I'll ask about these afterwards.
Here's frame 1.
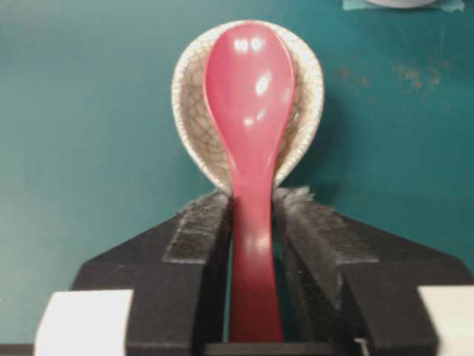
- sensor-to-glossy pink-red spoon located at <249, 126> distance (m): 0.18
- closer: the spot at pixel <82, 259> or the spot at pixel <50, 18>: spot at pixel <82, 259>
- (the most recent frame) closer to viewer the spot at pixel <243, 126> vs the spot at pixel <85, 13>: spot at pixel <243, 126>
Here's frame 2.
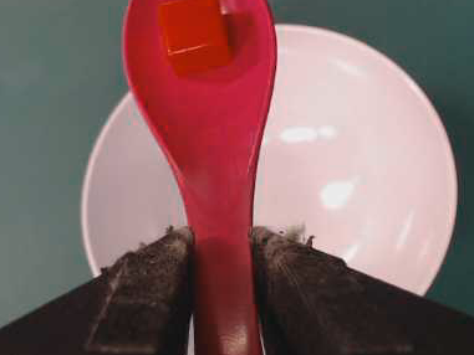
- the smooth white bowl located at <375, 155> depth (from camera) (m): 0.36
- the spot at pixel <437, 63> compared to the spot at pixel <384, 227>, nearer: spot at pixel <384, 227>
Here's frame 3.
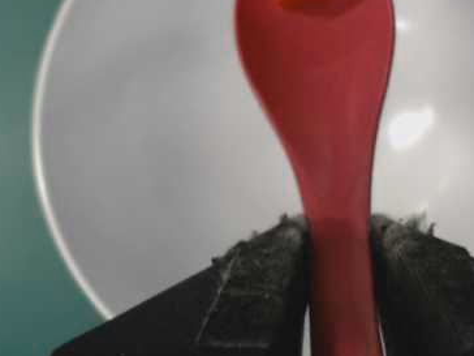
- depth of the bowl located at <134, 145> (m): 0.27
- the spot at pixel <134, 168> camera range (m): 0.27
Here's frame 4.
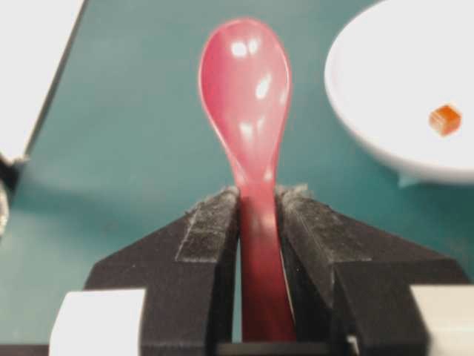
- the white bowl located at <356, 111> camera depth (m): 0.31
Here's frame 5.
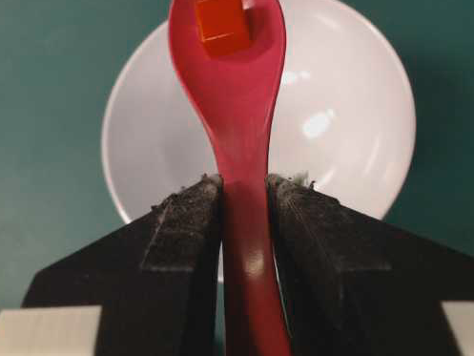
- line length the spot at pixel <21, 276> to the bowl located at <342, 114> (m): 0.21
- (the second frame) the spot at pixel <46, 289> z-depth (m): 0.39
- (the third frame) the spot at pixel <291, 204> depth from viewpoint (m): 0.28
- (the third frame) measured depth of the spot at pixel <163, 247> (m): 0.26
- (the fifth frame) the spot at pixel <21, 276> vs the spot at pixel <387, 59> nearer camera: spot at pixel <387, 59>
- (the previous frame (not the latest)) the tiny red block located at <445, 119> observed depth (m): 0.30
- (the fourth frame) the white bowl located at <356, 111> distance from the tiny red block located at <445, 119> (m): 0.05
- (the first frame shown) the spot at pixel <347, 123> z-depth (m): 0.22
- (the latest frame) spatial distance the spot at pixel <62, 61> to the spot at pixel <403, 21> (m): 0.22
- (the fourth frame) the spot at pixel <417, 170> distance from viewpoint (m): 0.25
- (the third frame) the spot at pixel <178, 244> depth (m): 0.26
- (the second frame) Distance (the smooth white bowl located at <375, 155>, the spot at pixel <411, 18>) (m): 0.09
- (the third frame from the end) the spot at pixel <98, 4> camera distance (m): 0.25
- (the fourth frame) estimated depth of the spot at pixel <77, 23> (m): 0.51
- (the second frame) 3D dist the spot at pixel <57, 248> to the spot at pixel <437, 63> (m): 0.21
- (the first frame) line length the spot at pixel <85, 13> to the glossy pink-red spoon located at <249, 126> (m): 0.13
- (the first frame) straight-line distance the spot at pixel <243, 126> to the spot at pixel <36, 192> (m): 0.09
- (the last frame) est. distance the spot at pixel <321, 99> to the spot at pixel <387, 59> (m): 0.05
